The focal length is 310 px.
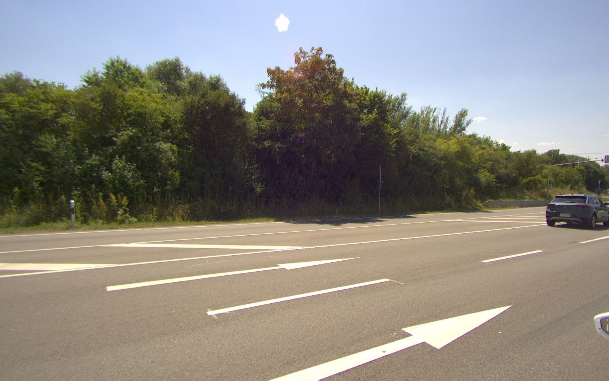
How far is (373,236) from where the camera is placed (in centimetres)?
1007

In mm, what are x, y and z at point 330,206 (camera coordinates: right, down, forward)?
(1643, 916, 21930)

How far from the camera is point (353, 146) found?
76.4ft

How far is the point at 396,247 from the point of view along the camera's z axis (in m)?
8.14

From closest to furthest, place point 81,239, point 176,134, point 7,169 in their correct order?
point 81,239 < point 7,169 < point 176,134

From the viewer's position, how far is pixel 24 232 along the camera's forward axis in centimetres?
1025

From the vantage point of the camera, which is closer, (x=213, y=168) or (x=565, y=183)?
(x=213, y=168)

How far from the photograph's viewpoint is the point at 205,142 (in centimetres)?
1937

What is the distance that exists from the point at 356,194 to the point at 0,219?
1929 cm

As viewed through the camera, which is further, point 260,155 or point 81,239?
point 260,155

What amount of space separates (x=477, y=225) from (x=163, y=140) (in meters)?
16.8

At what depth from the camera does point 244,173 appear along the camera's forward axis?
19.7m

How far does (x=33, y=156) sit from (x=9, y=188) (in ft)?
6.25

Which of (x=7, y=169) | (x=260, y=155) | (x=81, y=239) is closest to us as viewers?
(x=81, y=239)

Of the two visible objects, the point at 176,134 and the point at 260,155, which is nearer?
the point at 176,134

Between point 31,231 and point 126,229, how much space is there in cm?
277

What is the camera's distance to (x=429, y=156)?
1262 inches

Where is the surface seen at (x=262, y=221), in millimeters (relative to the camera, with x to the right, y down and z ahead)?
(-2025, 1283, 14395)

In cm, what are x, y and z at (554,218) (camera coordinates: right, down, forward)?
(1139, 112, 1435)

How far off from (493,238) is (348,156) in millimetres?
14617

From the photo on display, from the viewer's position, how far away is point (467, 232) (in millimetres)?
11381

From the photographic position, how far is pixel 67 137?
53.7ft

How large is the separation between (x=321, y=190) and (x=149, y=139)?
11.8 meters
